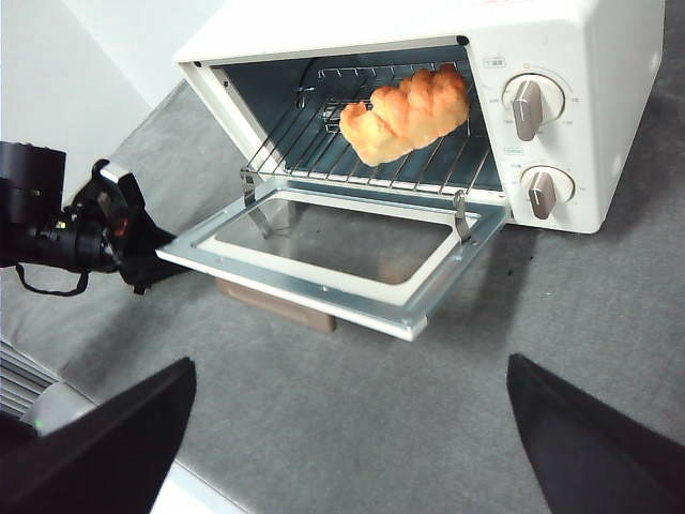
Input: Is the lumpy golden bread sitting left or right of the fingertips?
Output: right
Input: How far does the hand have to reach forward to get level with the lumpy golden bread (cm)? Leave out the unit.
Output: 29.0
